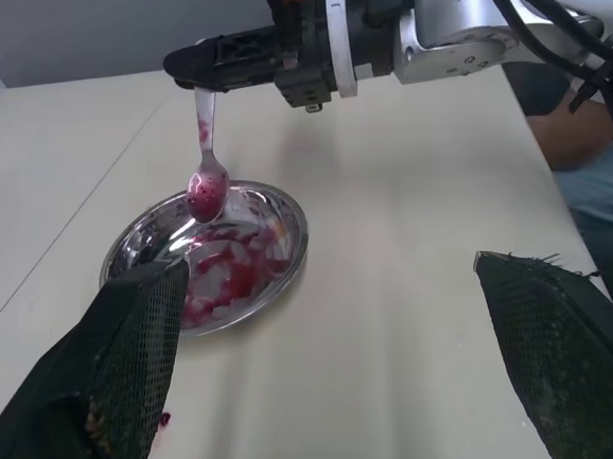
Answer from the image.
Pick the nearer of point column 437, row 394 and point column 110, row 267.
Point column 437, row 394.

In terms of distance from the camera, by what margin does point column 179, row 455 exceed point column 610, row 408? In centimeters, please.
14.5 cm.

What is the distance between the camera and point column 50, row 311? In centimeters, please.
29.4 cm.

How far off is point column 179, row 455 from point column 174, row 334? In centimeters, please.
15.1 cm.

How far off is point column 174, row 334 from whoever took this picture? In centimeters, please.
9.0 cm.

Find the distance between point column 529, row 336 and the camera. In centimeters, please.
8.0 cm.

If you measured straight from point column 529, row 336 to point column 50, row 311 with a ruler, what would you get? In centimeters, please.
31.3 cm.

